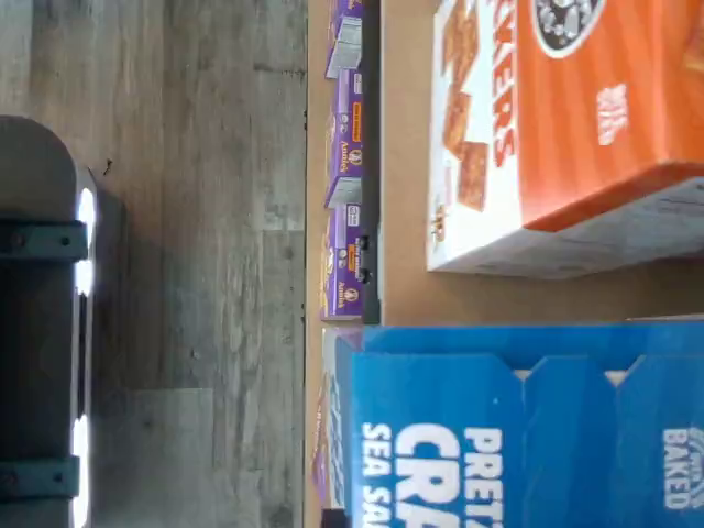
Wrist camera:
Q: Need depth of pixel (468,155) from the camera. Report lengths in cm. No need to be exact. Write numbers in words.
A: Twenty-seven centimetres.
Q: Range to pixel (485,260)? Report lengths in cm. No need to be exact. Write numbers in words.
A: Twenty-nine centimetres.
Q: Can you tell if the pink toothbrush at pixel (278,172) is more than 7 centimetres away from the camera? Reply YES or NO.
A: Pink toothbrush not found.
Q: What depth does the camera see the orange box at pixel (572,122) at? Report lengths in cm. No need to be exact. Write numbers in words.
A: Eighteen centimetres.
